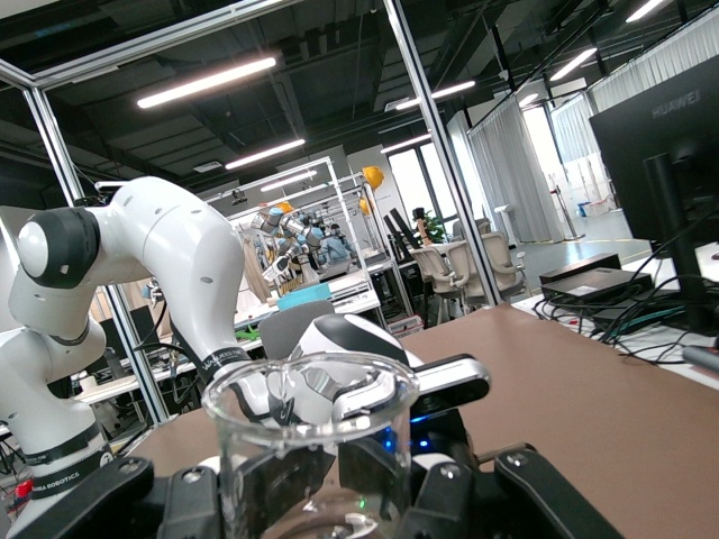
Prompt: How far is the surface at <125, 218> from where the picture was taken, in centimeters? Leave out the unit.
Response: 54.4

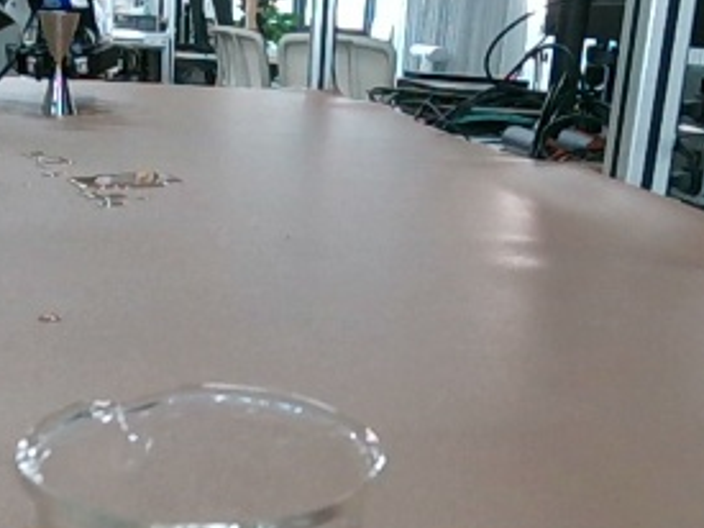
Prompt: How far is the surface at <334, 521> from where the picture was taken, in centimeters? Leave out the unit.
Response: 17.1

